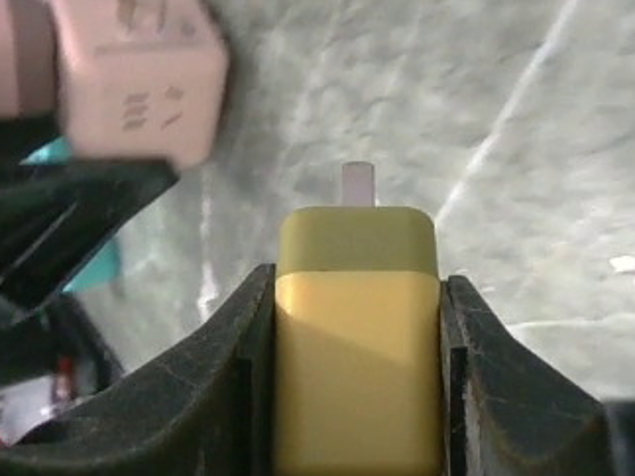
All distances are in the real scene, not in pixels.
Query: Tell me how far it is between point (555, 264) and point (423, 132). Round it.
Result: 6 cm.
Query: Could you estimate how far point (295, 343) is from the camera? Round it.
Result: 12 cm.
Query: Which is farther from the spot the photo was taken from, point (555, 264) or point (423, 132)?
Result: Point (423, 132).
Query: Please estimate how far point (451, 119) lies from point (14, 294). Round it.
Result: 18 cm.
